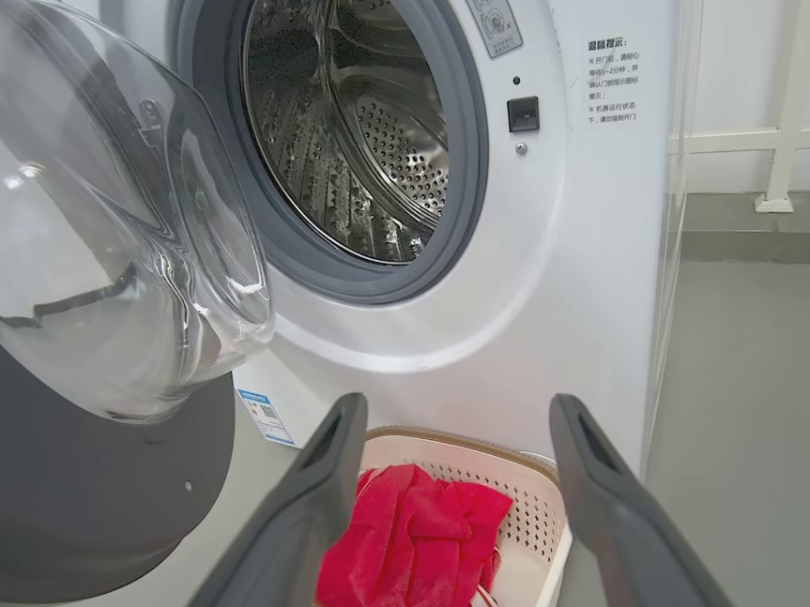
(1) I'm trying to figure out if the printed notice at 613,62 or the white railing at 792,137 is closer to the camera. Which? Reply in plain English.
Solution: That's the printed notice.
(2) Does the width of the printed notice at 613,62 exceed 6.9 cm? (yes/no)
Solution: no
